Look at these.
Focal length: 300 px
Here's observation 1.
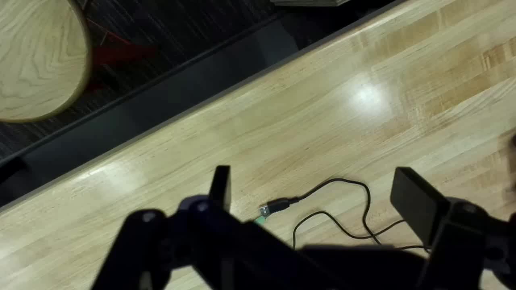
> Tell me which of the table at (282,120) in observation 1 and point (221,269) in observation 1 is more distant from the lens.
The table at (282,120) in observation 1
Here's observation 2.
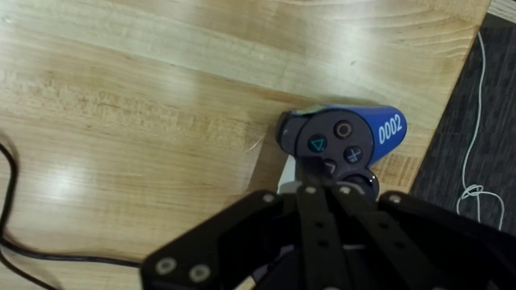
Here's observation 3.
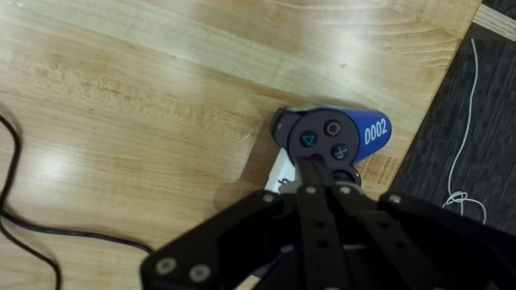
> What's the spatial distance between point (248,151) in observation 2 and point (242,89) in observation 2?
45 millimeters
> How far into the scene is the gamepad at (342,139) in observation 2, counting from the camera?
175 millimeters
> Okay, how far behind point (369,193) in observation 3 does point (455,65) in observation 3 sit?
1086 millimeters
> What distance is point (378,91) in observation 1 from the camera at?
381 millimeters
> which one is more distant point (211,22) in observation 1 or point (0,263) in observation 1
Point (211,22) in observation 1
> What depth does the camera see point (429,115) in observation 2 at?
231 millimeters
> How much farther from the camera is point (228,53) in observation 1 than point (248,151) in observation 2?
1055 millimeters
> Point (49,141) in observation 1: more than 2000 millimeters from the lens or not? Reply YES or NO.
NO
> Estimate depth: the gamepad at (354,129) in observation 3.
193 millimeters
